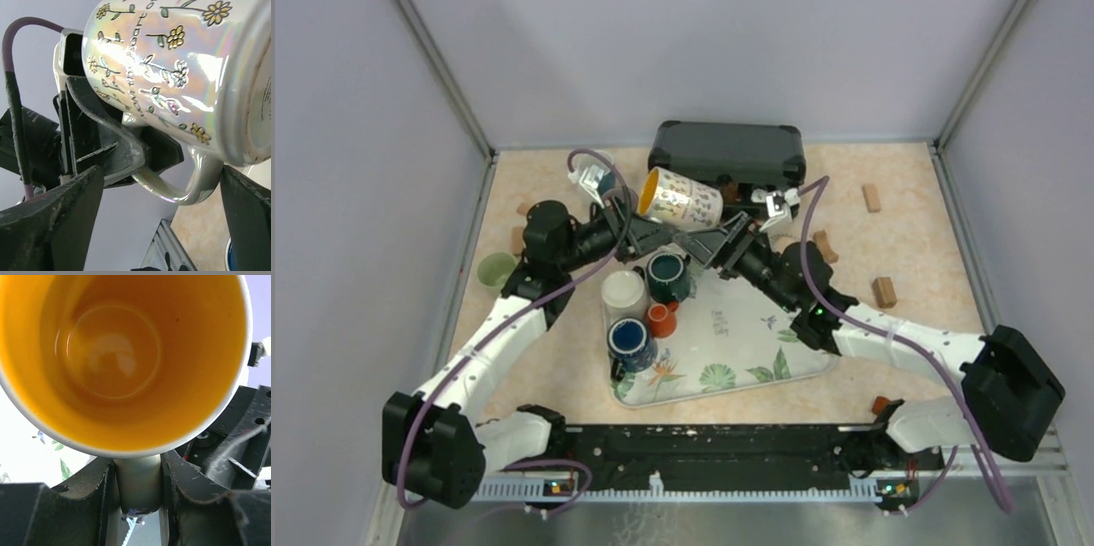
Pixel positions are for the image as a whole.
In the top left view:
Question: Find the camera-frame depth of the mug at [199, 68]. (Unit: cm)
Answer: 9.7

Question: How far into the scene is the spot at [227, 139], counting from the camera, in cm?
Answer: 9.8

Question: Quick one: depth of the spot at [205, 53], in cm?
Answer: 9.4

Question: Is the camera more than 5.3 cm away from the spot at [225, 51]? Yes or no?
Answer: Yes.

